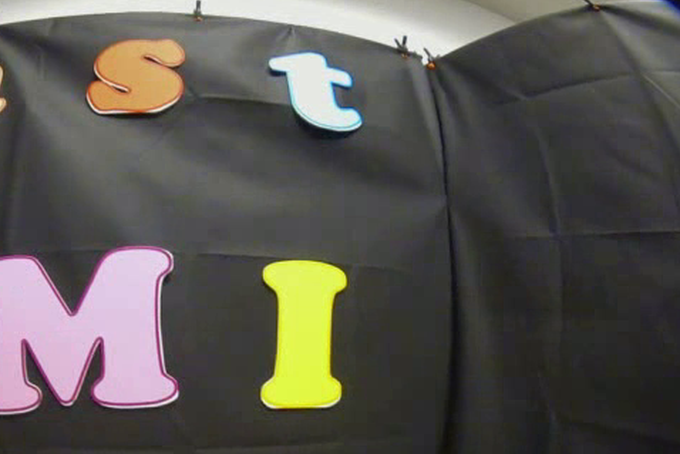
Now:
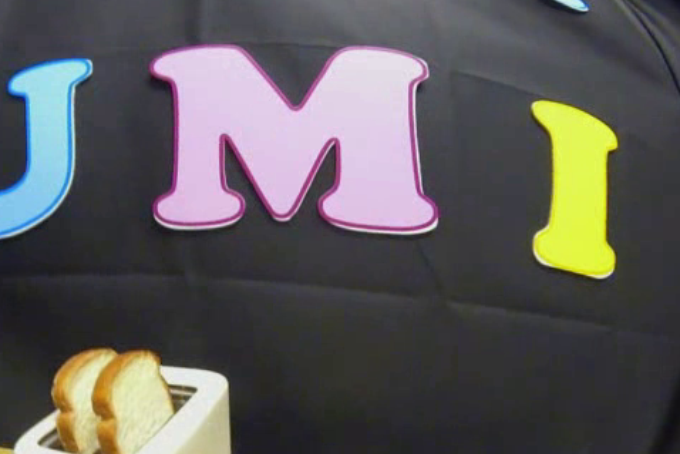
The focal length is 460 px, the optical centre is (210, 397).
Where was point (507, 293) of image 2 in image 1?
[243, 435]
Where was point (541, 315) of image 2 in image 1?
[273, 446]
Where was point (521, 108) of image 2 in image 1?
[254, 275]
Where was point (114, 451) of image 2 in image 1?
out of view
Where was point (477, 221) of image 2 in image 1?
[214, 383]
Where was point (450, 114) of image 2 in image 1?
[192, 296]
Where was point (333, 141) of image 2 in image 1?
[99, 340]
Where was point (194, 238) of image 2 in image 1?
[8, 420]
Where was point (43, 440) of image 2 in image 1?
out of view
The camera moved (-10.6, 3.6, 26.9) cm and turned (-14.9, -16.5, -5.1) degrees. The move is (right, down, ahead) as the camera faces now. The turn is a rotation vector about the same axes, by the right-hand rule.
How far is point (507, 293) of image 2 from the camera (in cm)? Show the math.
Same point in image 1: (243, 435)
Lens distortion: too large to triangulate
Depth by eye: about 51.7 cm
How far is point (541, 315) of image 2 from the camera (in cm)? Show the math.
Same point in image 1: (273, 446)
Lens distortion: too large to triangulate
Depth by eye: about 52.0 cm
